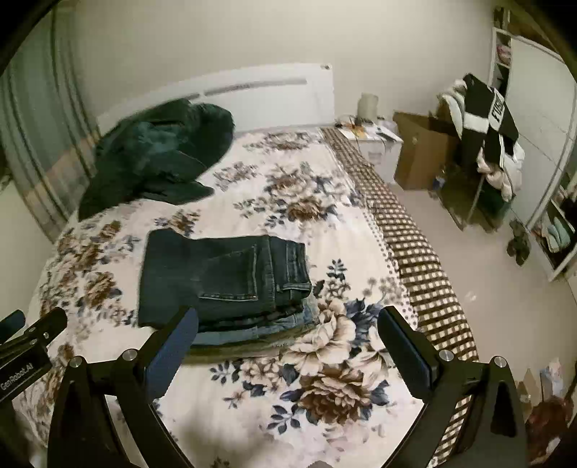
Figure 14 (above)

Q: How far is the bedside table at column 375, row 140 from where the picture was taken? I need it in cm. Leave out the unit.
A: 148.2
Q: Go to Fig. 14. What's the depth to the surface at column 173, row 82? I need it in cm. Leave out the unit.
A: 118.5
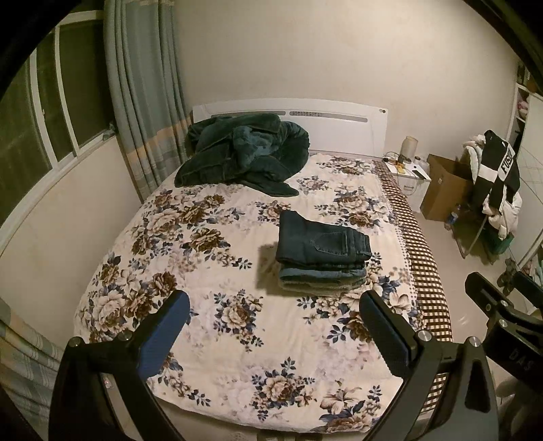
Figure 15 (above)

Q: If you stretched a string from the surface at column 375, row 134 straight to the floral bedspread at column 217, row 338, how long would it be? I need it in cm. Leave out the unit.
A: 223.1
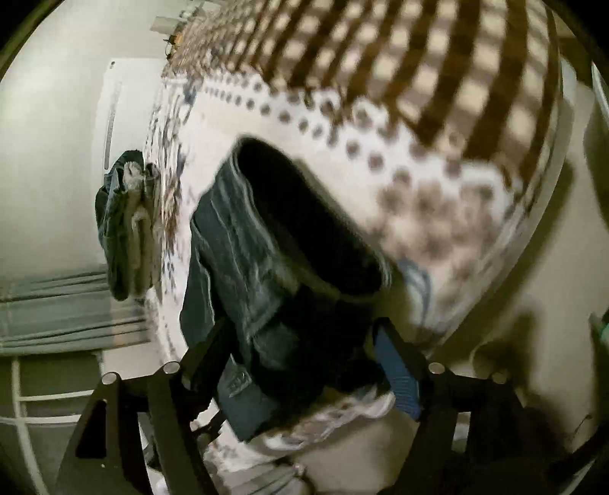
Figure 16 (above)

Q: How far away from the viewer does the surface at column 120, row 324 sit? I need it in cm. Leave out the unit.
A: 168.6
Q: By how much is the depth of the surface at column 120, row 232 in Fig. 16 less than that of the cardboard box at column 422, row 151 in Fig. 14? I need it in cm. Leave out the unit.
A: 102.5
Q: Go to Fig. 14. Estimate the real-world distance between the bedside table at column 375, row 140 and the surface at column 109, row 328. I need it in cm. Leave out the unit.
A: 195.5
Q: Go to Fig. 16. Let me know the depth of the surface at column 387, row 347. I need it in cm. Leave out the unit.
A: 8.8
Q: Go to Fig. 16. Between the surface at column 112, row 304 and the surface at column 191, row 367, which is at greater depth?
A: surface at column 112, row 304
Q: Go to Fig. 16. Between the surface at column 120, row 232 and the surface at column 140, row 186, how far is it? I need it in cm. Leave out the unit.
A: 14.3
